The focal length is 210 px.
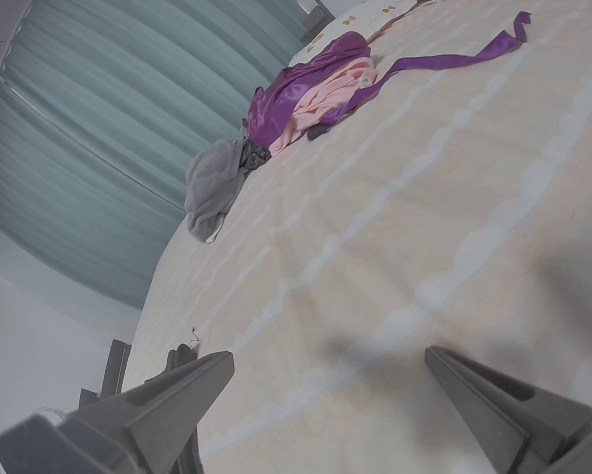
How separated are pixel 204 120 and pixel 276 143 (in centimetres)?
130.2

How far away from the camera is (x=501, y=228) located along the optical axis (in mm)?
73

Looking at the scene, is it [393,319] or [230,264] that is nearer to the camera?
[393,319]

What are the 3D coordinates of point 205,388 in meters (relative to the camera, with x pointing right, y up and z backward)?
(-0.036, -0.057, -0.068)

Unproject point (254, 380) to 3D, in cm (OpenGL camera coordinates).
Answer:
(-3.6, -11.3, -14.7)

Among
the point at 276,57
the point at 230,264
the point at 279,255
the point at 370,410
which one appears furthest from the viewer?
the point at 276,57

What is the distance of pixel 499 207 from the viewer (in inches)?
3.06

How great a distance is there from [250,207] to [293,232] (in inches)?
6.48

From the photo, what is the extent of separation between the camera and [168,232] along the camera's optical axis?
1784mm

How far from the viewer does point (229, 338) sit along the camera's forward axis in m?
0.205

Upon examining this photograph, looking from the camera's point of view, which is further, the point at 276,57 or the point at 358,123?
the point at 276,57

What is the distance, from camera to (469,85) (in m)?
0.126

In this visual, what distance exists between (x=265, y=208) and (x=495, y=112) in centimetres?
27.1

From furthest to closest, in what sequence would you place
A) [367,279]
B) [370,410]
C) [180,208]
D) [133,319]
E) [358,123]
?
[133,319], [180,208], [358,123], [367,279], [370,410]

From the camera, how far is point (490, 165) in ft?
0.293

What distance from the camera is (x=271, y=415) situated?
11.7 centimetres

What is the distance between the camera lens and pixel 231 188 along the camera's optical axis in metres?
0.476

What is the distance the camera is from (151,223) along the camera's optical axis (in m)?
1.696

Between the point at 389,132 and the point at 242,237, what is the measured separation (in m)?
0.231

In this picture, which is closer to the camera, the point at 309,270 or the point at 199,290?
the point at 309,270

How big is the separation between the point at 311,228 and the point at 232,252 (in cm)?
16.4

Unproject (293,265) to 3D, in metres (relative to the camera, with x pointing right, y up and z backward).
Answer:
(-0.002, -0.024, -0.181)

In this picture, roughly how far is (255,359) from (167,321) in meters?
0.415
